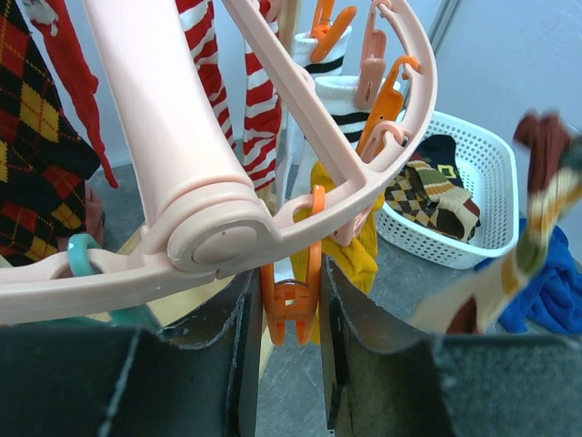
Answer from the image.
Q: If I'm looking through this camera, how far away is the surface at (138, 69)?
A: Around 9.7 cm.
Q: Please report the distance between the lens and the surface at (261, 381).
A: Around 44.2 cm.
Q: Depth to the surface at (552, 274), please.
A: Around 54.4 cm.
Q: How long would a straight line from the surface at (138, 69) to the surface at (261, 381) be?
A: Around 42.1 cm.
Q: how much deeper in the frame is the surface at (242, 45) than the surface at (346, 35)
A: Around 31.7 cm.
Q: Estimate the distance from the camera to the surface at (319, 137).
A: Around 13.2 cm.
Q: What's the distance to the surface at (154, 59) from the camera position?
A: Around 9.9 cm.
